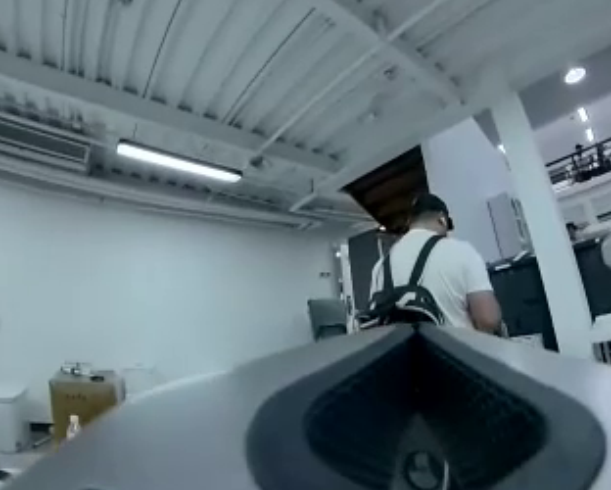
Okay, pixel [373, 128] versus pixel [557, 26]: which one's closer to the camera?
pixel [557, 26]
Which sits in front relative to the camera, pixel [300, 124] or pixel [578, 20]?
pixel [578, 20]
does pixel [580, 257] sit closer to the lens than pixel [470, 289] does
no
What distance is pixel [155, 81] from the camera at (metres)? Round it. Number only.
2.2
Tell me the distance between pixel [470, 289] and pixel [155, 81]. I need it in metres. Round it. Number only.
2.6
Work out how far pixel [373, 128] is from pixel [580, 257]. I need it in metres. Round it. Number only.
2.2
